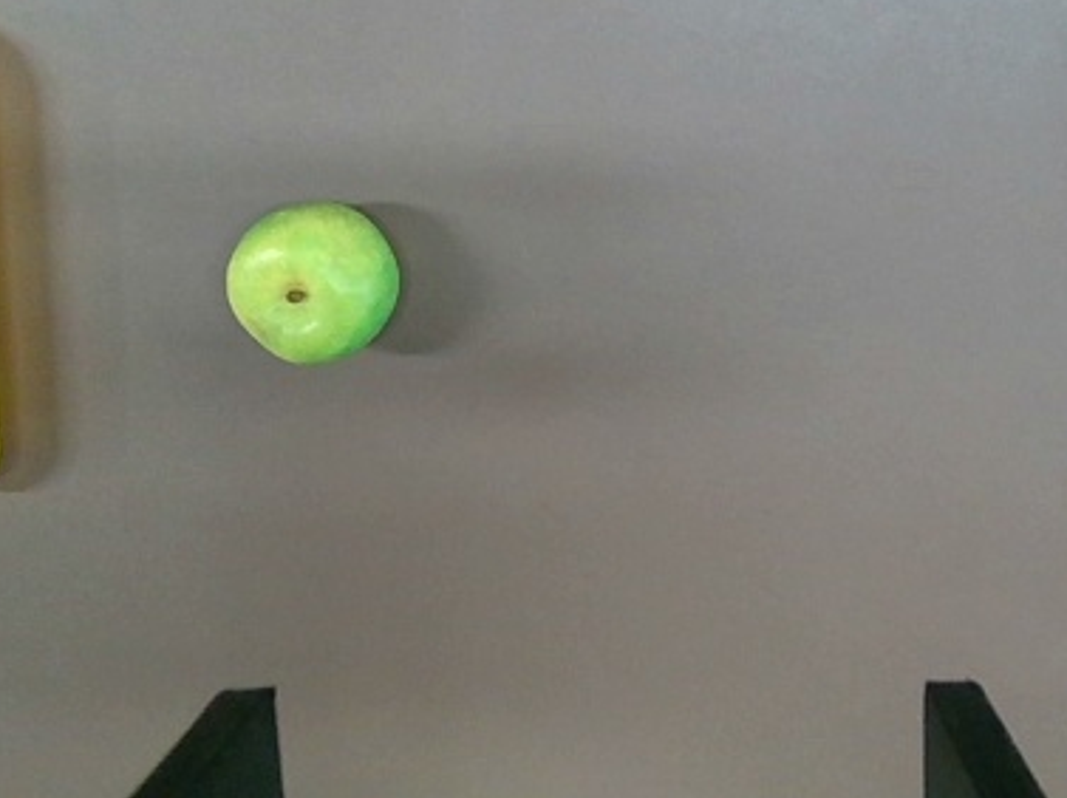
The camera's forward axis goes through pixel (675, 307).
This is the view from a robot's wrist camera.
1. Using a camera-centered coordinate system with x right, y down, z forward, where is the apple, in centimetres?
(-17.5, -1.1, 52.8)
